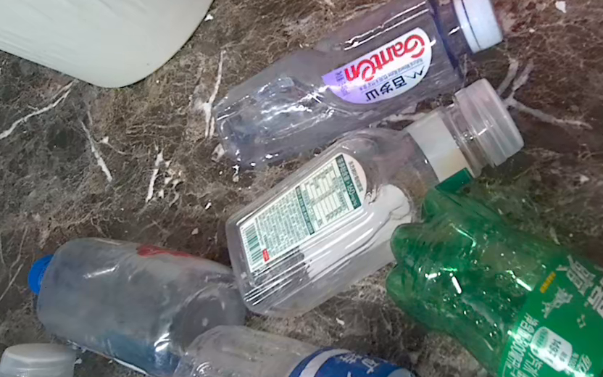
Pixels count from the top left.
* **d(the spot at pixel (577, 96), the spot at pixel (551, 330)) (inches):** 5.1
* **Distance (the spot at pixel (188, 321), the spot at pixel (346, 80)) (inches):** 6.0
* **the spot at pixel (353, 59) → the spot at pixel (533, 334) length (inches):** 6.2
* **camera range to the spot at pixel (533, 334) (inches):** 7.0
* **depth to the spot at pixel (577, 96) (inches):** 9.5
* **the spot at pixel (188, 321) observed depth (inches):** 11.3
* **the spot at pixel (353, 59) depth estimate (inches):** 10.4
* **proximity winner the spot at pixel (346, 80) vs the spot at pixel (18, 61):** spot at pixel (346, 80)
